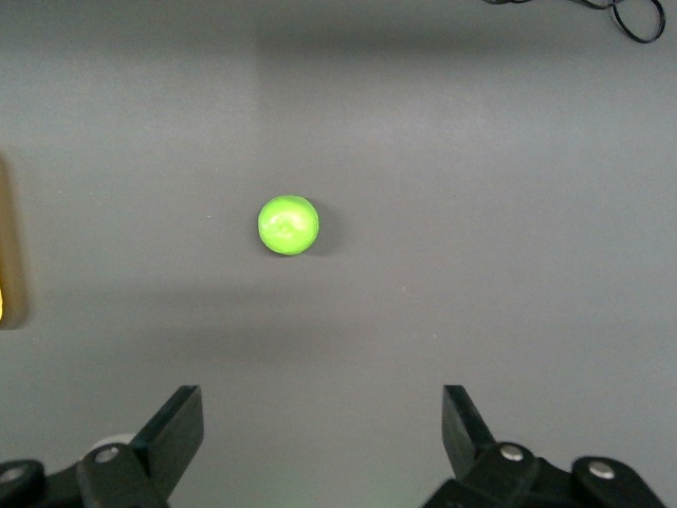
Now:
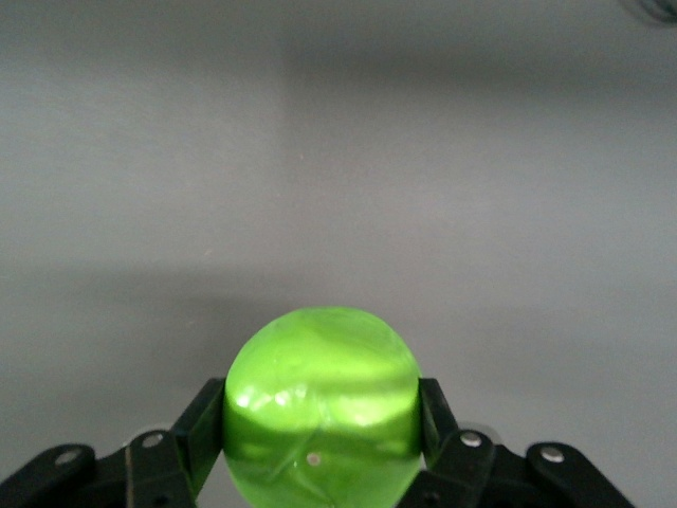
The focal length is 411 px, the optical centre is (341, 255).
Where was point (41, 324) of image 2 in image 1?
[116, 220]
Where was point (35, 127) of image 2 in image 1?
[105, 95]
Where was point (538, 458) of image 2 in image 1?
on the gripper
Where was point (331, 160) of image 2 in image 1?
[288, 105]
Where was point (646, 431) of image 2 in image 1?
[507, 275]
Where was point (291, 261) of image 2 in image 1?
[267, 172]
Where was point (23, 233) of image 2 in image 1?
[102, 163]
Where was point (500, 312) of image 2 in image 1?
[403, 199]
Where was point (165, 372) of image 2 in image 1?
[193, 248]
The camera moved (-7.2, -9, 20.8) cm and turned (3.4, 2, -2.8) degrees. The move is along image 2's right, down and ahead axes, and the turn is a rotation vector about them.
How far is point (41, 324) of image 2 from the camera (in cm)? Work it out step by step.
Same point in image 1: (116, 220)
Lens distortion: small
With the camera's turn undone = (116, 220) rotated by (-3.4, -2, 2.8) degrees = (99, 233)
Shift in y = 233 - 324 = -91 px
Pixels from centre = 233 - 255 = -22 px
Depth = (focal length * move down - pixels from centre * move ahead) / shift = (411 * (-9) - (-22) * 20.8) / (-91) = (-3699 - (-457.6)) / (-91) = -3241.4 / (-91) = 35.6 cm
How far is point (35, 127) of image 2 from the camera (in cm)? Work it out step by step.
Same point in image 1: (105, 95)
Lens distortion: small
With the camera's turn undone = (105, 95) rotated by (-3.4, -2, 2.8) degrees = (99, 108)
Shift in x = 99 - 35 = 64 px
Pixels from centre = 99 - 341 = -242 px
Depth = (focal length * move right - pixels from centre * move ahead) / shift = (411 * (-7.2) - (-242) * 20.8) / 64 = (-2959.2 - (-5033.6)) / 64 = 2074.4 / 64 = 32.4 cm
